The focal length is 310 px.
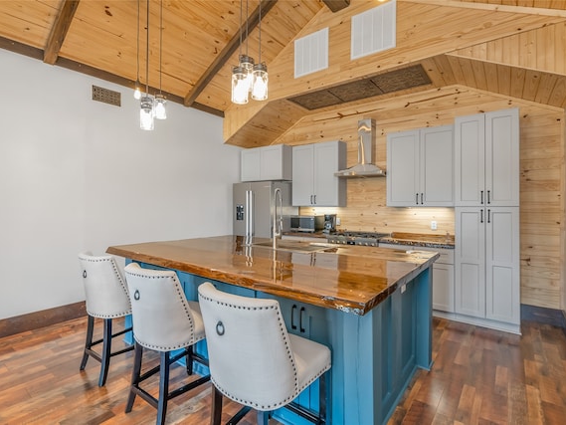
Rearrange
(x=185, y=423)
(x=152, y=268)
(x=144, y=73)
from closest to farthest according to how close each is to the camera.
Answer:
1. (x=185, y=423)
2. (x=152, y=268)
3. (x=144, y=73)

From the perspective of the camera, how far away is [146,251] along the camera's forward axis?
2480mm

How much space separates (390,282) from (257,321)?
0.68 meters

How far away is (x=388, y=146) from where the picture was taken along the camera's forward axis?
163 inches

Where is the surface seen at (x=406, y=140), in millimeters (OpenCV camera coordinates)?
(1614, -937, 3986)

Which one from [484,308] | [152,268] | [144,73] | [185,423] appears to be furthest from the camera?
[144,73]

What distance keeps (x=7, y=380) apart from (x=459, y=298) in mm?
4250

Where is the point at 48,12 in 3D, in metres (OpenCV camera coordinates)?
(-2.34, -1.99, 3.05)

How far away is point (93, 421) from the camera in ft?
6.20

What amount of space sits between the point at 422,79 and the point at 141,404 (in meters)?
4.38

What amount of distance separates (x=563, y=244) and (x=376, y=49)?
9.78 feet

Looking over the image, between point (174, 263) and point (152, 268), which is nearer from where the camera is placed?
point (174, 263)

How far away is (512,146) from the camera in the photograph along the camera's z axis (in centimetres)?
317

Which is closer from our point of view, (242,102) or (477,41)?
(242,102)

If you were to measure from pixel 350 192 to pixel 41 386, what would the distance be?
424 cm

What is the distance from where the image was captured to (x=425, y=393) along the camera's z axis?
2122mm

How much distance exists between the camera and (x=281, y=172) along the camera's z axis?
16.7ft

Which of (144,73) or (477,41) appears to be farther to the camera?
(144,73)

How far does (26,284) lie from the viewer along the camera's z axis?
3.32m

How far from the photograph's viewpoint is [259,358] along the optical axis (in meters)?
1.23

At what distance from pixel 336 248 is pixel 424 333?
0.94m

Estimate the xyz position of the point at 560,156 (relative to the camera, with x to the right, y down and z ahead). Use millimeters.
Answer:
(3045, -611, 3333)

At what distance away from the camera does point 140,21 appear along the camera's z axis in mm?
3418
